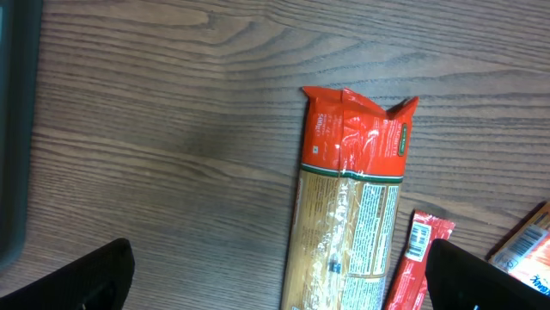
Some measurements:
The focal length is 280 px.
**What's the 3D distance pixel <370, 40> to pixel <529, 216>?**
211 millimeters

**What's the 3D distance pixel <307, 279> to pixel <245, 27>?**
216 millimeters

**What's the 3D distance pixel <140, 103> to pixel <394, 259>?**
268 millimeters

